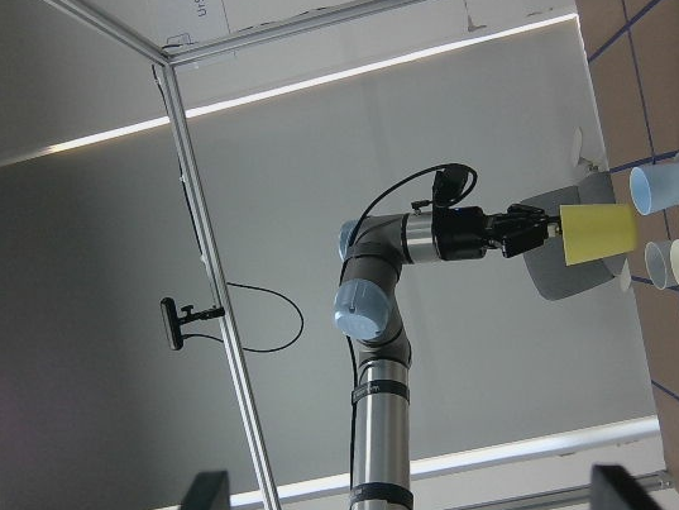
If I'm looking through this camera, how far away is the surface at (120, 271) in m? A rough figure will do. roughly 2.7 metres
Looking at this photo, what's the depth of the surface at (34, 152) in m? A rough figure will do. roughly 2.8 metres
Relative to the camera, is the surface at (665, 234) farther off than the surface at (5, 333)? no
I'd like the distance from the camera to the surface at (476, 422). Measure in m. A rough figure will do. roughly 2.6 metres
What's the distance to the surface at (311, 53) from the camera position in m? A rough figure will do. roughly 2.6 metres
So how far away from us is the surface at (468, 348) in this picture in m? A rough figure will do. roughly 2.5 metres
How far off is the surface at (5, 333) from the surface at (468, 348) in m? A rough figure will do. roughly 2.2 metres
